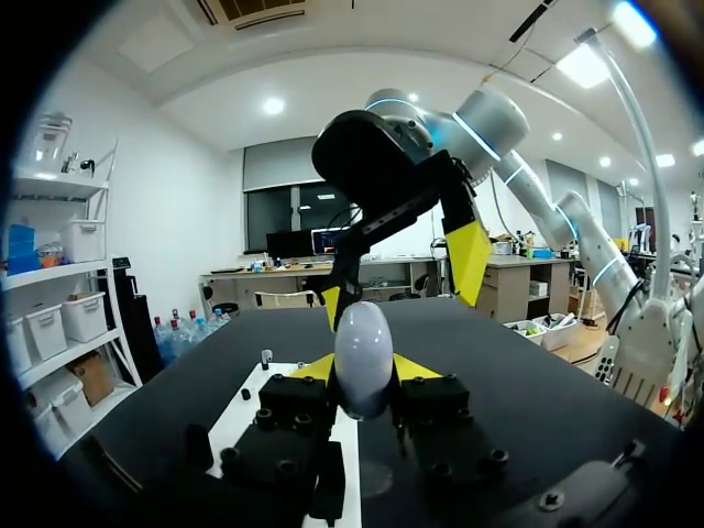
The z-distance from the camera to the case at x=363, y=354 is 0.087 m.
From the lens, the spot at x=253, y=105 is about 1.770 m away.
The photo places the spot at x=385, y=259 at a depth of 2.464 m.
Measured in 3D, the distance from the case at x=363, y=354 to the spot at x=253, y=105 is 2.675 m.
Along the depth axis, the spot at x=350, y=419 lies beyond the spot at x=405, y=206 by 0.031 m.
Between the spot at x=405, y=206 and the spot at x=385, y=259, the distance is 2.296 m.
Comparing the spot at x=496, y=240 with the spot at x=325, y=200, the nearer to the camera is the spot at x=496, y=240.
